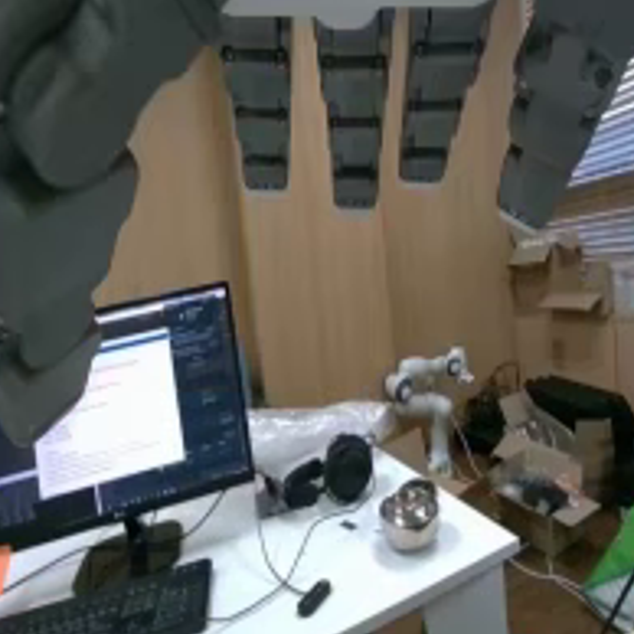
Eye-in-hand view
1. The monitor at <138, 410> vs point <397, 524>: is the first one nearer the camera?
No.
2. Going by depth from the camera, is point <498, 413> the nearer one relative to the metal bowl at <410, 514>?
No.
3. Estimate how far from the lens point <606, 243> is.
257 cm.
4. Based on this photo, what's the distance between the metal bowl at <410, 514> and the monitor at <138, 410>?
56 cm.
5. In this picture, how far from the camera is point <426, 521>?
78 cm.
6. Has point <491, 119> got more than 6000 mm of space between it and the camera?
No.
